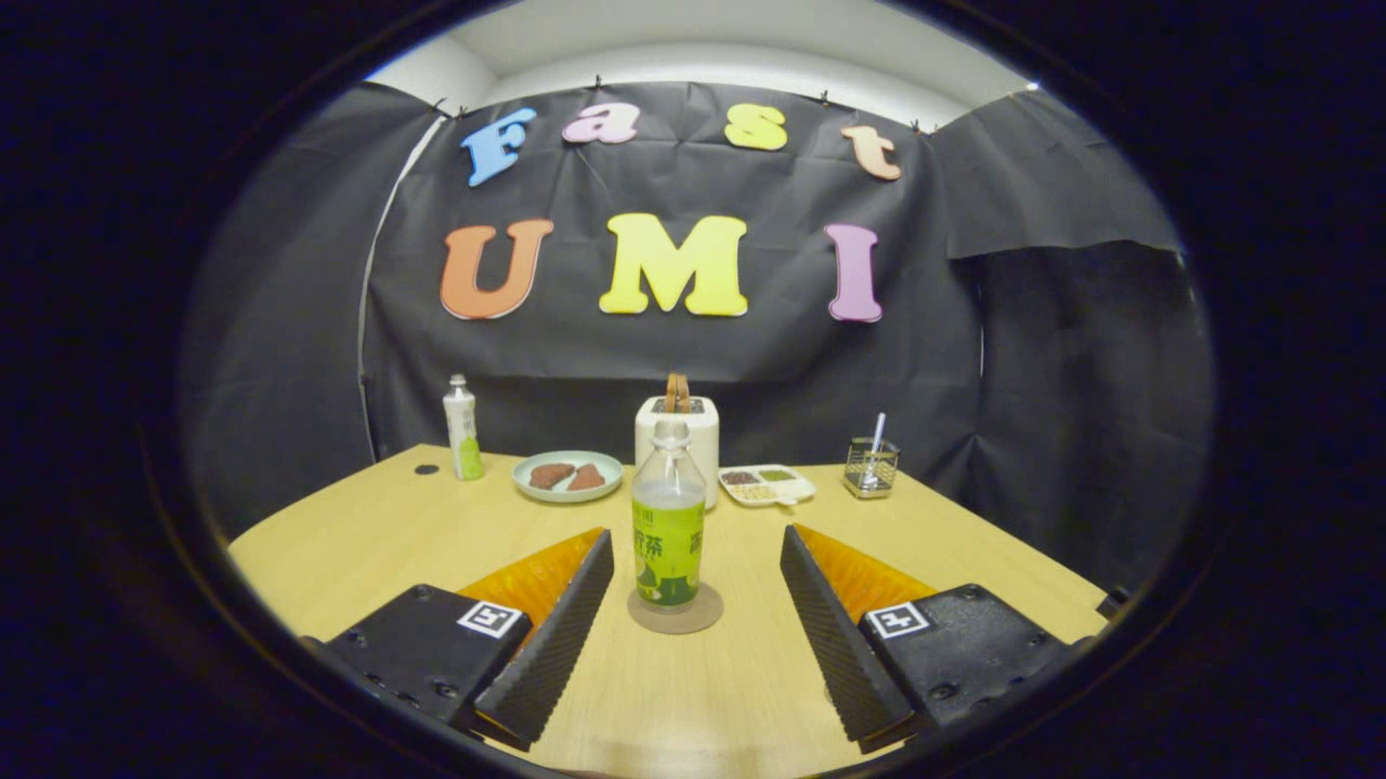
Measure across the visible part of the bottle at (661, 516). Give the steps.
Actual size ≈ 5.3 cm
Edges: (633, 516), (703, 516)
Size in the image = 703 - 633 = 70 px
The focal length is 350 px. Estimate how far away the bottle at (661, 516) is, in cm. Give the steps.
Distance = focal length * actual size / size in the image = 350 * 5.3 / 70 = 26.5 cm
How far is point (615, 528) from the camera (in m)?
0.427
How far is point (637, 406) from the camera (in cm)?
75.5
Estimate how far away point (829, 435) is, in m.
0.826
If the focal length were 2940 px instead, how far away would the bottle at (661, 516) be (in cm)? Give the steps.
Distance = focal length * actual size / size in the image = 2940 * 5.3 / 70 = 222.6 cm
